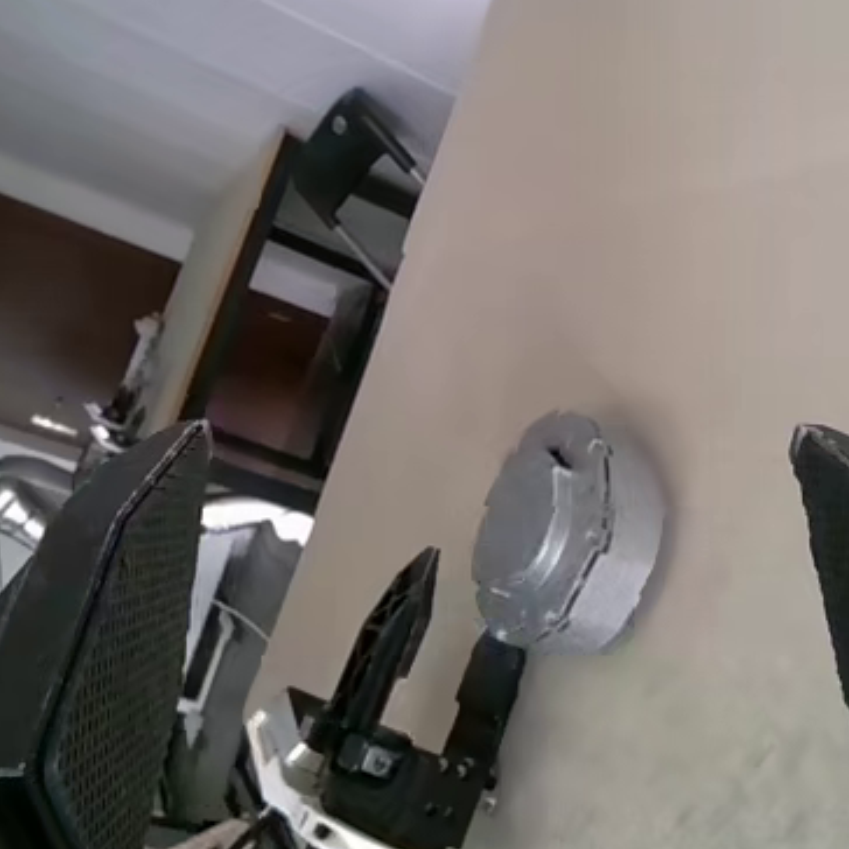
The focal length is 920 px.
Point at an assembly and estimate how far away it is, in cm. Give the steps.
Location: (563, 528)
Edge pixels: (533, 652), (604, 425)
Span in pixels = √((604 - 533)² + (652 - 425)²) = 238 px
Physical span ≈ 9.6 cm
Distance = focal length · physical span / span in pixels = 920 · 9.6 / 238 = 37.1 cm
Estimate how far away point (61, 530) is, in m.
0.080
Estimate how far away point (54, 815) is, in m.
0.062
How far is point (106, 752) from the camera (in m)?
0.070
